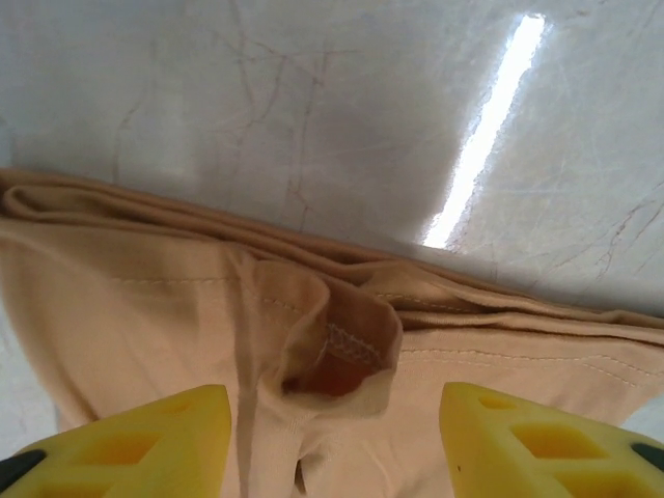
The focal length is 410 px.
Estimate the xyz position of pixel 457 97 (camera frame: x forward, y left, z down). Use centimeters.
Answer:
(8.1, -2.6, -3.1)

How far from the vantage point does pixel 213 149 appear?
0.09 m

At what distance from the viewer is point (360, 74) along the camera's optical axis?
0.08m

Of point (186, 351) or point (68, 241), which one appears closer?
point (68, 241)

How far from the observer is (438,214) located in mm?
99

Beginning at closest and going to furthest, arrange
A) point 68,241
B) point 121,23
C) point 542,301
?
point 121,23 < point 68,241 < point 542,301

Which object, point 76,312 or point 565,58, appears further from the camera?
point 76,312

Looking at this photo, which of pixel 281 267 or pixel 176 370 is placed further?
pixel 176 370

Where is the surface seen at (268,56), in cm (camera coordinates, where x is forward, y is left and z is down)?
(7.5, 1.1, -3.6)

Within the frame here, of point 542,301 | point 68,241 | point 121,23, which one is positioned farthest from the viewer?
point 542,301

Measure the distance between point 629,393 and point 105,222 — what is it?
0.569ft

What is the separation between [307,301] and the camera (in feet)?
0.34

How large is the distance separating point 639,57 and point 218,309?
0.11 metres

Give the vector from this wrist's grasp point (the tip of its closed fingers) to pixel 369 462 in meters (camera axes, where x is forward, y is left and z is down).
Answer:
(0.075, -0.016, 0.053)

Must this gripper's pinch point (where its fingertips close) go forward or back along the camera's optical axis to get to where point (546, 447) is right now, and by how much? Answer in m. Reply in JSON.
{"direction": "back", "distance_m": 0.022}

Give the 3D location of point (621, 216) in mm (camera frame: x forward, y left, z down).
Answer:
(101, -73, -9)

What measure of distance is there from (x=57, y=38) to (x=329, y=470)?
0.536 ft

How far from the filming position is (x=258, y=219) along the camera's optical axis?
98mm

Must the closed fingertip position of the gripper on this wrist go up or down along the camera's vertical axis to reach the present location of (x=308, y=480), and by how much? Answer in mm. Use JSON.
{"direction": "down", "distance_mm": 57}

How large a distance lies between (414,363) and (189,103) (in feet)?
0.31

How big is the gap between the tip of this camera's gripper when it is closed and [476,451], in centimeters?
3.4

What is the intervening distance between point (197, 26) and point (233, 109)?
0.051 ft

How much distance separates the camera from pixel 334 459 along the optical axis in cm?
15.9

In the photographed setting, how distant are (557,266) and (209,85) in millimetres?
99

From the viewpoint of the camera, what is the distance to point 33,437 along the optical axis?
0.530ft

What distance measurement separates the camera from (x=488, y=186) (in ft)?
0.31

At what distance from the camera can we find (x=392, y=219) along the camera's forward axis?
99 mm
